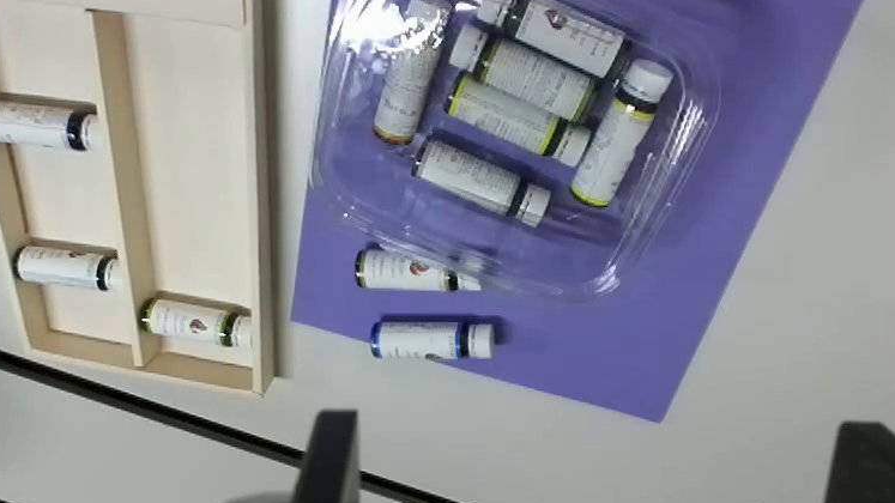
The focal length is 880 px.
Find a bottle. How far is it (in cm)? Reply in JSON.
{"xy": [639, 91], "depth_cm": 44.8}
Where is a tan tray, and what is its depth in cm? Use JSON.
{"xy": [107, 23], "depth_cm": 49.5}
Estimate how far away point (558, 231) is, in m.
0.517
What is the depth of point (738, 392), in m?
0.564
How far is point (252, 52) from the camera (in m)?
0.477
